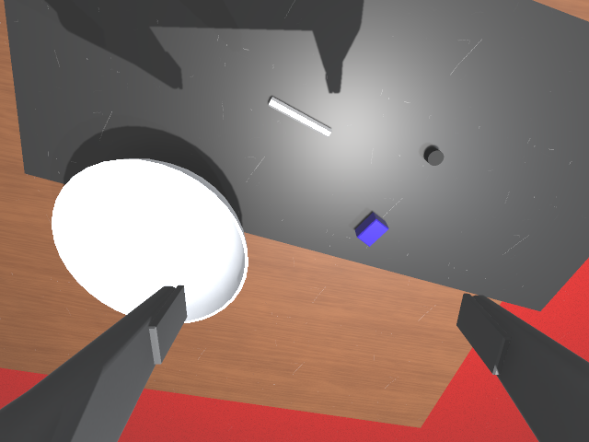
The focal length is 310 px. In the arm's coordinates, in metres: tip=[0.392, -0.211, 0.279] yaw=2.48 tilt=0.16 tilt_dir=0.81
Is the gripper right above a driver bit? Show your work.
Driver bit: pixel (300, 117)
Spot straight below the gripper: (312, 143)
Offset right in the image ≈ -0.012 m
Offset up in the image ≈ 0.027 m
Image right, in the arm's axes = (cos(yaw), sin(yaw)) = (cos(2.48), sin(2.48)) = (-0.789, 0.614)
Image up, in the arm's axes = (-sin(yaw), cos(yaw)) = (-0.614, -0.789)
Move = offset right × image right + offset up × image up = -0.012 × (-0.789, 0.614) + 0.027 × (-0.614, -0.789) = (-0.007, -0.029) m
Target = tip + move = (0.392, -0.211) + (-0.007, -0.029) = (0.385, -0.240) m
Length of the move = √((-0.007)² + (-0.029)²) = 0.030 m
Lined up (within 0.02 m)? 0.030 ≥ 0.02, so no
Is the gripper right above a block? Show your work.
Block: pixel (371, 229)
Spot straight below the gripper: (312, 143)
Offset right in the image ≈ 0.070 m
Offset up in the image ≈ -0.090 m
Image right, in the arm's axes = (cos(yaw), sin(yaw)) = (cos(2.48), sin(2.48)) = (-0.789, 0.614)
Image up, in the arm's axes = (-sin(yaw), cos(yaw)) = (-0.614, -0.789)
Move = offset right × image right + offset up × image up = 0.070 × (-0.789, 0.614) + (-0.090) × (-0.614, -0.789) = (0.000, 0.114) m
Target = tip + move = (0.392, -0.211) + (0.000, 0.114) = (0.392, -0.097) m
Length of the move = √(0.000² + 0.114²) = 0.114 m
Lined up (within 0.02 m)? 0.114 ≥ 0.02, so no
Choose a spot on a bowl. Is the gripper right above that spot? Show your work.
Bowl: pixel (150, 236)
Spot straight below the gripper: (312, 143)
Offset right in the image ≈ -0.191 m
Offset up in the image ≈ -0.116 m
Image right, in the arm's axes = (cos(yaw), sin(yaw)) = (cos(2.48), sin(2.48)) = (-0.789, 0.614)
Image up, in the arm's axes = (-sin(yaw), cos(yaw)) = (-0.614, -0.789)
Move = offset right × image right + offset up × image up = -0.191 × (-0.789, 0.614) + (-0.116) × (-0.614, -0.789) = (0.222, -0.026) m
Target = tip + move = (0.392, -0.211) + (0.222, -0.026) = (0.614, -0.237) m
Length of the move = √(0.222² + (-0.026)²) = 0.224 m
Lined up (within 0.02 m)? 0.224 ≥ 0.02, so no
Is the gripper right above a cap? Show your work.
Cap: pixel (433, 156)
Spot straight below the gripper: (312, 143)
Offset right in the image ≈ 0.122 m
Offset up in the image ≈ -0.007 m
Image right, in the arm's axes = (cos(yaw), sin(yaw)) = (cos(2.48), sin(2.48)) = (-0.789, 0.614)
Image up, in the arm's axes = (-sin(yaw), cos(yaw)) = (-0.614, -0.789)
Move = offset right × image right + offset up × image up = 0.122 × (-0.789, 0.614) + (-0.007) × (-0.614, -0.789) = (-0.092, 0.080) m
Target = tip + move = (0.392, -0.211) + (-0.092, 0.080) = (0.300, -0.131) m
Length of the move = √((-0.092)² + 0.080²) = 0.122 m
Lined up (within 0.02 m)? 0.122 ≥ 0.02, so no
